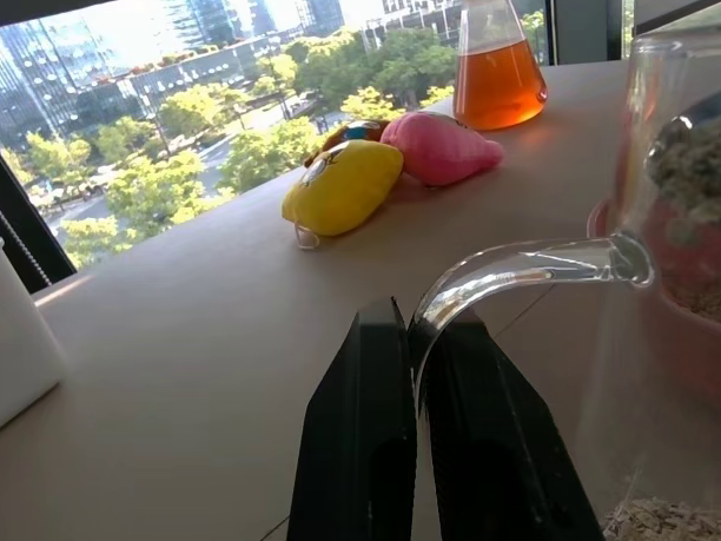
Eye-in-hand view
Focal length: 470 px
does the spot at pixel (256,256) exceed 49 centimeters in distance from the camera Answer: no
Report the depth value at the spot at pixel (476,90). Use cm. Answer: 44.3 centimeters
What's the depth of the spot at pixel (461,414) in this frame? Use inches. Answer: 2.5 inches
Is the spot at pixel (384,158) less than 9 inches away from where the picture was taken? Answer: no
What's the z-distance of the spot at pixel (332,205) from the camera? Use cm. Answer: 34.3 centimeters
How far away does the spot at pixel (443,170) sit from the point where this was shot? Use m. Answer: 0.359 meters
